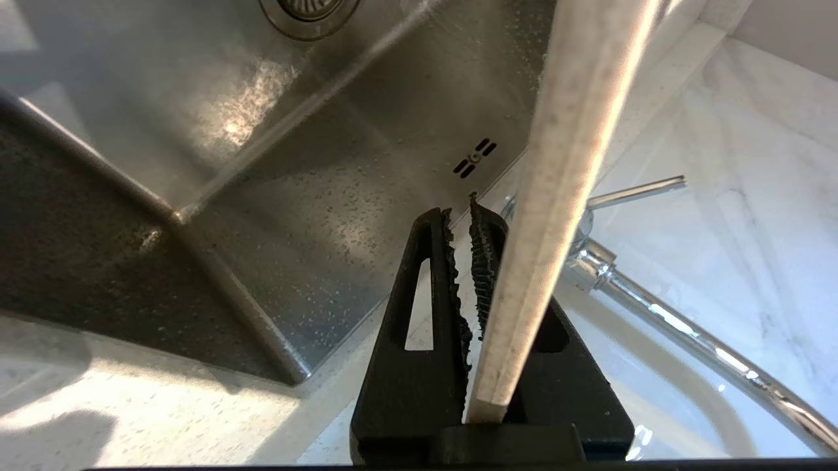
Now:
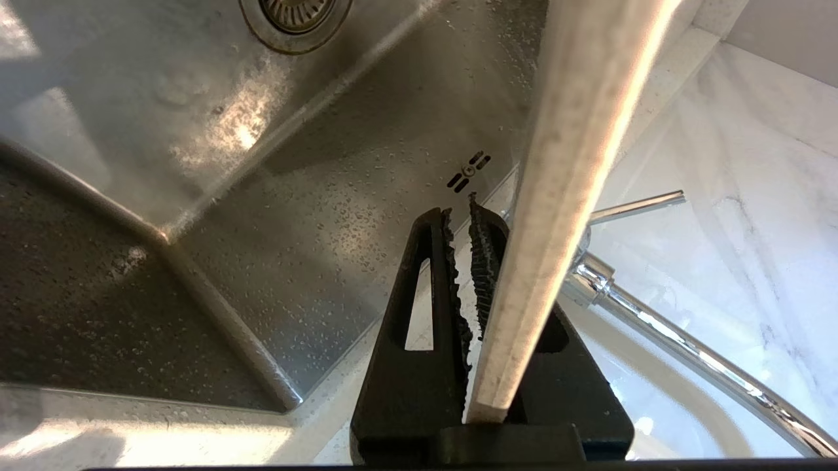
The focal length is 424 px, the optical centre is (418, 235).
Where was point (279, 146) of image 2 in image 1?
[291, 130]
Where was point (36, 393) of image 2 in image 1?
[73, 333]
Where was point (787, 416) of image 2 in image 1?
[780, 397]
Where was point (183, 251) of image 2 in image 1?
[196, 231]
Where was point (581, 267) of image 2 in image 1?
[583, 252]
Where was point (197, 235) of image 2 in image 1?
[209, 216]
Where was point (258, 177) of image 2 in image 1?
[270, 161]
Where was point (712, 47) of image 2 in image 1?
[718, 42]
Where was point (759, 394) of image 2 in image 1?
[754, 376]
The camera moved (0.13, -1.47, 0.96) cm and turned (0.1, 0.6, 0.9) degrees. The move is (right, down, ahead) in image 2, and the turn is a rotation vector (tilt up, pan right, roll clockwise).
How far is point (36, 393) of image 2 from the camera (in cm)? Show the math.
In image 1: (73, 333)
Lens distortion: small
Corrected for the turn = (73, 333) rotated by (-0.1, -0.6, -0.9) degrees = (67, 340)
Shift in y = 340 − 393 = -53 px
Pixels from centre = 340 − 235 = 105 px
Depth = (focal length × move down − pixels from centre × move ahead) / shift = (424 × (-1.47) − 105 × 0.96) / (-53) = (-623.28 − 100.8) / (-53) = -724.08 / (-53) = 13.7 cm
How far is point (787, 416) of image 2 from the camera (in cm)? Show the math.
In image 1: (780, 397)
Lens distortion: small
Corrected for the turn = (780, 397) rotated by (-0.1, -0.6, -0.9) degrees = (775, 391)
Shift in y = 391 − 416 = -25 px
Pixels from centre = 391 − 235 = 156 px
Depth = (focal length × move down − pixels from centre × move ahead) / shift = (424 × (-1.47) − 156 × 0.96) / (-25) = (-623.28 − 149.76) / (-25) = -773.04 / (-25) = 30.9 cm
